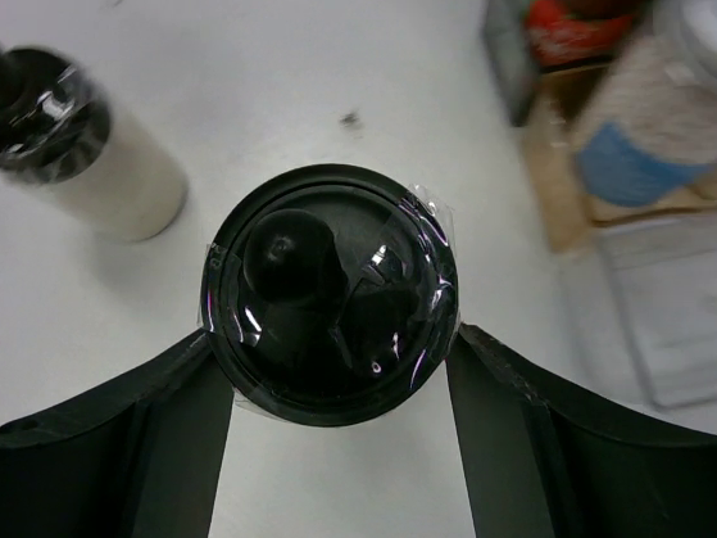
Input: How far away from the viewer does the short black-topped jar seen at (330,292) sit?
Output: 103 mm
Input: Please report how much more distance separates the camera from pixel (132,302) than from the pale shaker seen at (666,100).
Output: 119 mm
Input: Find the distance between pixel (431,129) and the camera.
Output: 310 mm
